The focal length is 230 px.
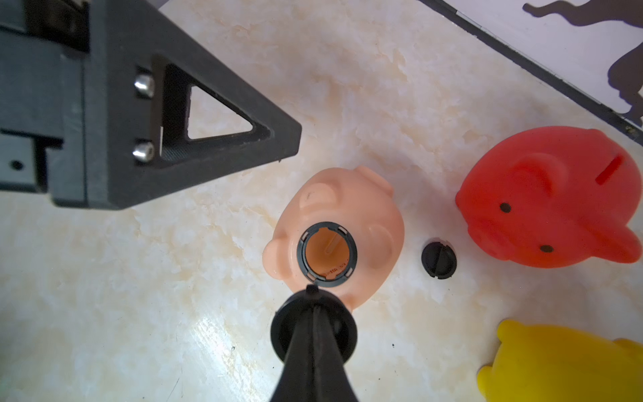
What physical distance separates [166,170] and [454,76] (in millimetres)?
348

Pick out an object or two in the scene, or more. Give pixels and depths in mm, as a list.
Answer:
- black plug [279,331]: 94 mm

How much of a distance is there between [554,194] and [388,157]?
0.483 feet

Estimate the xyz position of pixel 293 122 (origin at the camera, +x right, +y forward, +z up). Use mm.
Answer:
(-9, 111, 32)

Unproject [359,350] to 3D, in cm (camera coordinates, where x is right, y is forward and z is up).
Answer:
(4.8, 23.2, -15.1)

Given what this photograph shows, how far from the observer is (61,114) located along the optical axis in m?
0.07

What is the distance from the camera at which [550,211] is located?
161mm

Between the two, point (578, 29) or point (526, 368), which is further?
point (578, 29)

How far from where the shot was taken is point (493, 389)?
7.70 inches

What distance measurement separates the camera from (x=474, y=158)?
269mm

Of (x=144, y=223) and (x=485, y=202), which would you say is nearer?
(x=485, y=202)

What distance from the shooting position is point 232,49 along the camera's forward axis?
33.0 cm

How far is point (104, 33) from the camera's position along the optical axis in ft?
0.21

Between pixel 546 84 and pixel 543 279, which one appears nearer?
pixel 543 279

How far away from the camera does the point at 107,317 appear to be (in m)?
0.26

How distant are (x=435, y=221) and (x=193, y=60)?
263mm

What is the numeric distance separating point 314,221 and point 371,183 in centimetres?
5.3

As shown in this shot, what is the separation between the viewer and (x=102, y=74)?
6.6 centimetres
